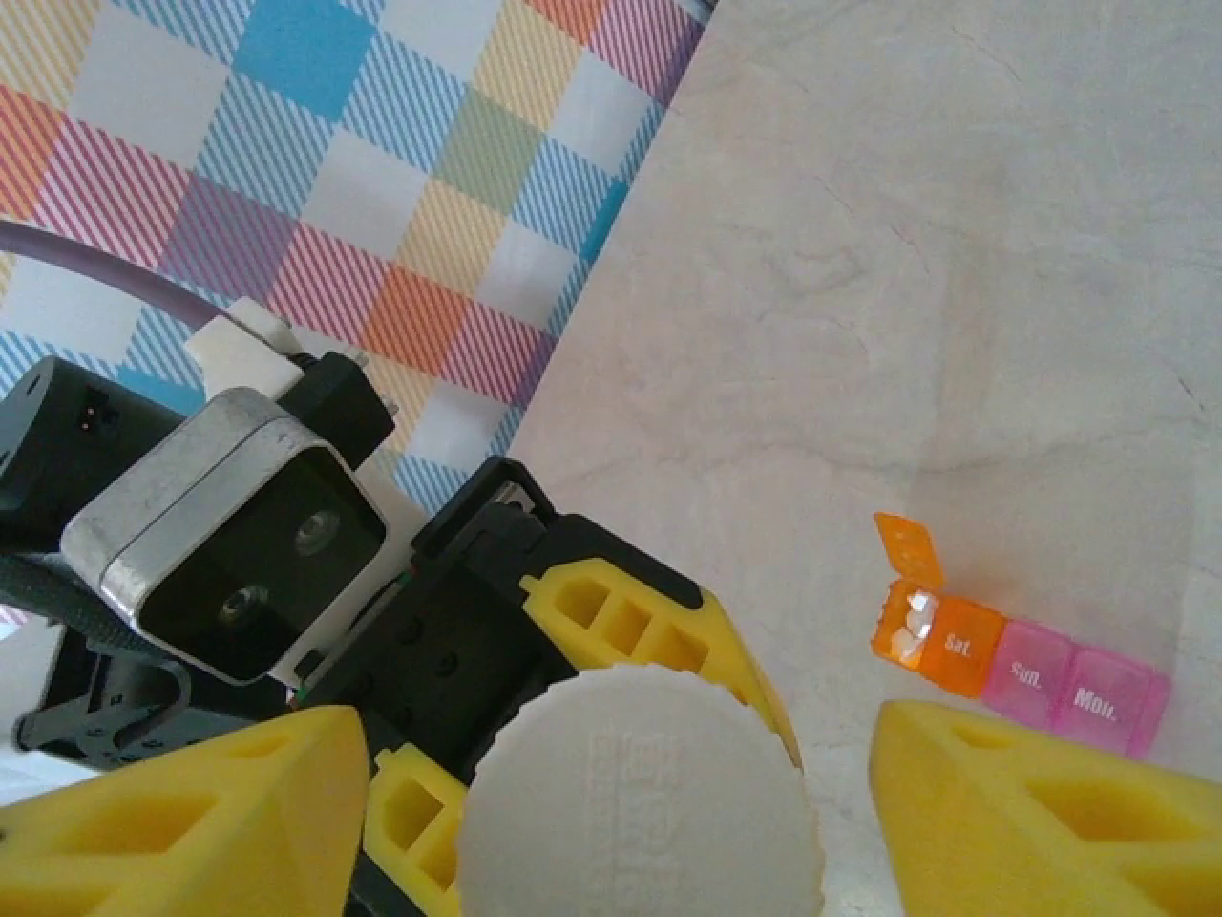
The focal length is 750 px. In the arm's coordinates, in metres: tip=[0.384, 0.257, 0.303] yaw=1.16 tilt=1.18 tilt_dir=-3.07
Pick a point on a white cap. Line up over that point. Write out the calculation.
White cap: at (638, 793)
Going straight down, the gripper lands at: (614, 744)
Error right in the image ≈ 0.007 m
Error up in the image ≈ -0.006 m
Image right, in the arm's axes = (cos(yaw), sin(yaw)) = (cos(1.16), sin(1.16)) = (0.399, 0.917)
Image up, in the arm's axes = (-sin(yaw), cos(yaw)) = (-0.917, 0.399)
Move = error right × image right + error up × image up = 0.007 × (0.399, 0.917) + (-0.006) × (-0.917, 0.399) = (0.008, 0.004) m
Goal = tip + move = (0.384, 0.257) + (0.008, 0.004) = (0.392, 0.261) m
Length of the move = √(0.008² + 0.004²) = 0.009 m
Lined up to begin with (within 0.02 m)? 0.009 < 0.02, so yes
